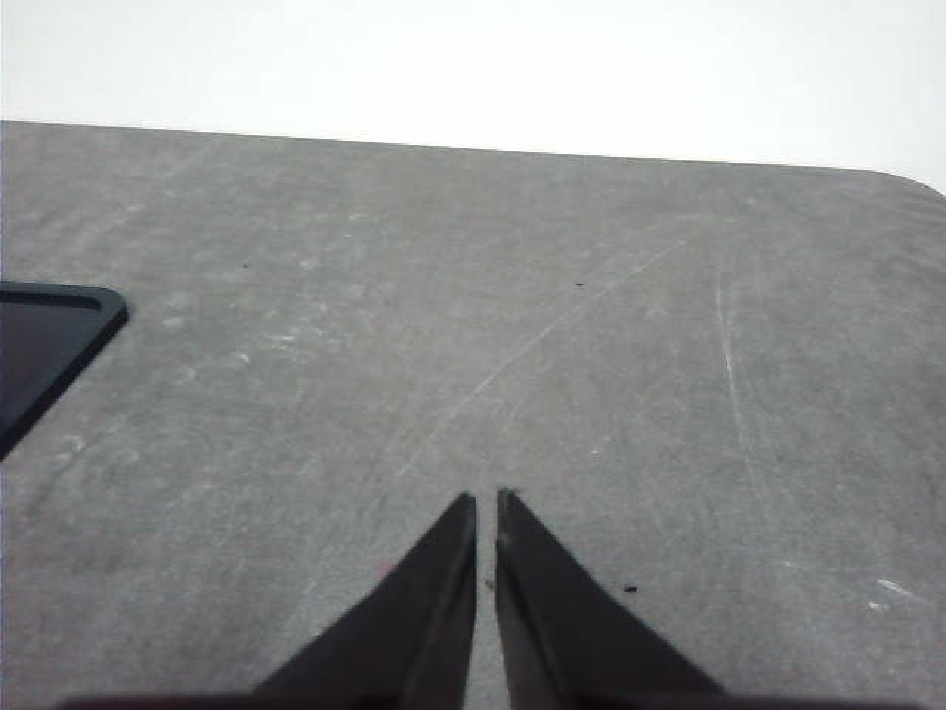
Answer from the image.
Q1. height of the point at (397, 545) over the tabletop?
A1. It's 0 millimetres up.

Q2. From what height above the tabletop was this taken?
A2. It's 212 millimetres up.

